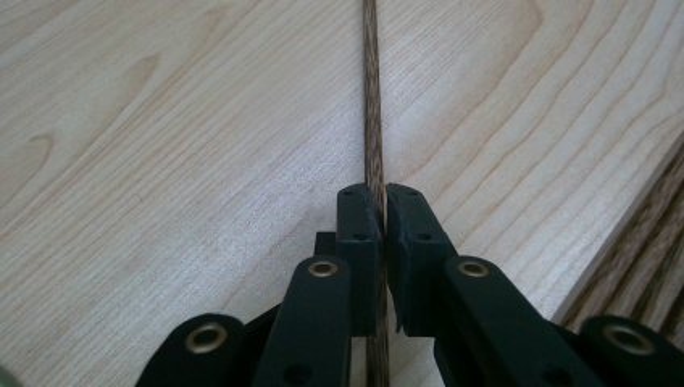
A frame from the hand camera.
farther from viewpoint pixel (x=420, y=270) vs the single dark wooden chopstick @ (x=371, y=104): The single dark wooden chopstick @ (x=371, y=104)
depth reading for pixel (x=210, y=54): 14 centimetres
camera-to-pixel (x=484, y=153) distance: 13 centimetres
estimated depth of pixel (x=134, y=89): 14 centimetres
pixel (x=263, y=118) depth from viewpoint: 13 centimetres
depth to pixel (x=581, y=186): 12 centimetres
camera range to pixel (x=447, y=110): 13 centimetres
